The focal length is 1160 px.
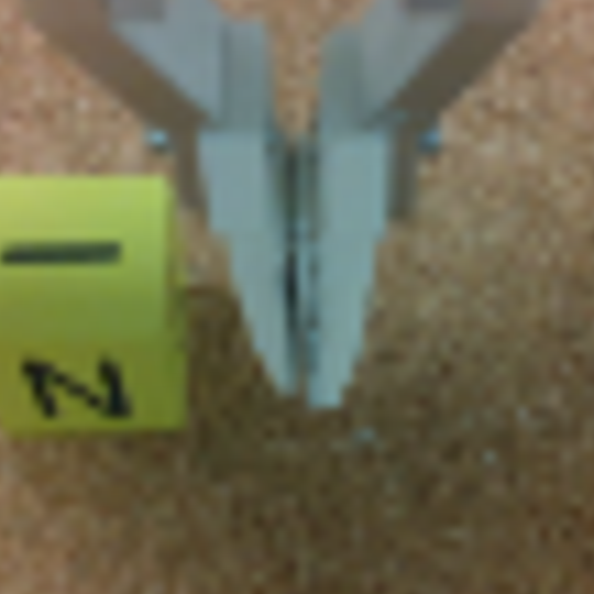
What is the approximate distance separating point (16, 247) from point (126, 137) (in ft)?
0.228

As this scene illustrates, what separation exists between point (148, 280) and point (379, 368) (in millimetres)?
55

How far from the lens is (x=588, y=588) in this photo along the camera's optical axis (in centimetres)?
20.2

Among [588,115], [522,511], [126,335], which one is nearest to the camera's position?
[126,335]

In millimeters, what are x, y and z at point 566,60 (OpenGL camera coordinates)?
(63, 56, -272)

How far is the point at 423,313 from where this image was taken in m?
0.234

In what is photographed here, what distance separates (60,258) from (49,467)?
44 mm

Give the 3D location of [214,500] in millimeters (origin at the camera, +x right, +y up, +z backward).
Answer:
(-15, -38, -213)

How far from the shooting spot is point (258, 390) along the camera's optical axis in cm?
22.5

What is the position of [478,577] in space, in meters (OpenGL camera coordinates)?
(0.032, -0.050, -0.204)

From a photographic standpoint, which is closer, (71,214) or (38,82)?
(71,214)

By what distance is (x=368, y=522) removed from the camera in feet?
0.688

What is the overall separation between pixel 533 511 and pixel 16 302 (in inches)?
3.89

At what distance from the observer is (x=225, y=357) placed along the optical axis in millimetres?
229

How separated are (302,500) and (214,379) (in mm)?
31

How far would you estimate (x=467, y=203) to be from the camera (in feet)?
0.817

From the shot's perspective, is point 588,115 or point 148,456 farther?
point 588,115

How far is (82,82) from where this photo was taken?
26.9 cm

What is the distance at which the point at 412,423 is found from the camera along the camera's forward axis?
0.220 meters

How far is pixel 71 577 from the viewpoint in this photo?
205 mm

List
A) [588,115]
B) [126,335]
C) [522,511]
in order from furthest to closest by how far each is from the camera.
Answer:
[588,115], [522,511], [126,335]

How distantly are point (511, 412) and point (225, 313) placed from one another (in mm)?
60
